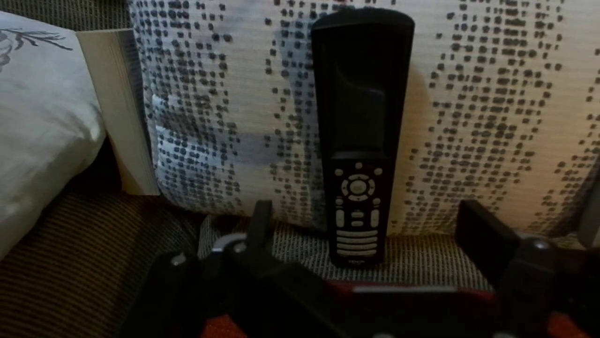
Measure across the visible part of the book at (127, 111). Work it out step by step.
True size ≈ 16.6 cm
Endpoints: (103, 30), (152, 194)
Apparent size = √((152 - 103)² + (194 - 30)²) = 171 px
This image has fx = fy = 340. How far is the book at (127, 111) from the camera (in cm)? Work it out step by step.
Distance = focal length × true size / apparent size = 340 × 16.6 / 171 = 33.0 cm
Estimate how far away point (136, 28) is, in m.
0.273
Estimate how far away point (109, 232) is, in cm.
35.6
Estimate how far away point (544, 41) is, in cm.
23.8
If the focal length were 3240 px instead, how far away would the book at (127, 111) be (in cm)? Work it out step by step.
Distance = focal length × true size / apparent size = 3240 × 16.6 / 171 = 314.5 cm
